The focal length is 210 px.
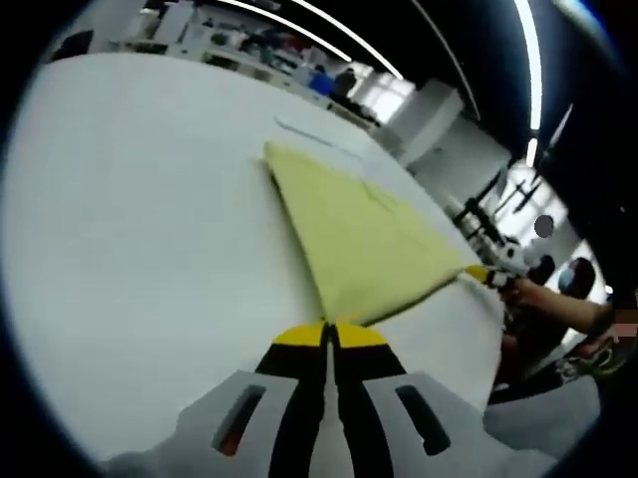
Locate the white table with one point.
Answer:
[130,218]

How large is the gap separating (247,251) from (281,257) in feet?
0.085

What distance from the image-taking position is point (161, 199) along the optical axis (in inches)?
4.60

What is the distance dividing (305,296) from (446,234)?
1.753 ft

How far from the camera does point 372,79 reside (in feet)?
15.139

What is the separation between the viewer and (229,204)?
157mm

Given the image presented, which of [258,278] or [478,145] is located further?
[478,145]

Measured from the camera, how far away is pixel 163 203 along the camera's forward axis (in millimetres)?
116

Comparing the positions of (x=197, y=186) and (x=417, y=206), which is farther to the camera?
(x=417, y=206)

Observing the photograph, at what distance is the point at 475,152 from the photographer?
11.678ft

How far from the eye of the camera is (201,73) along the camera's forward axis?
41.0 cm

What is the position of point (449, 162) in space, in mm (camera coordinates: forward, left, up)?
(3961, -2689, 1577)

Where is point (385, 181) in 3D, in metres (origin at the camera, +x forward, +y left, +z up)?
(0.502, -0.142, 0.129)

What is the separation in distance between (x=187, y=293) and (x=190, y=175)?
108 millimetres

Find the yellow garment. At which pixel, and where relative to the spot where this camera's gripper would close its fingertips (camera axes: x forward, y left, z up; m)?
(359,244), offset (0.081, -0.033, 0.040)

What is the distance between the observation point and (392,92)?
13.995ft

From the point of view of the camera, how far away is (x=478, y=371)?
183 millimetres

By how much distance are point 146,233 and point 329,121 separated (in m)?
0.748

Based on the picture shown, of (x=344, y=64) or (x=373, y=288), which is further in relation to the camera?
(x=344, y=64)
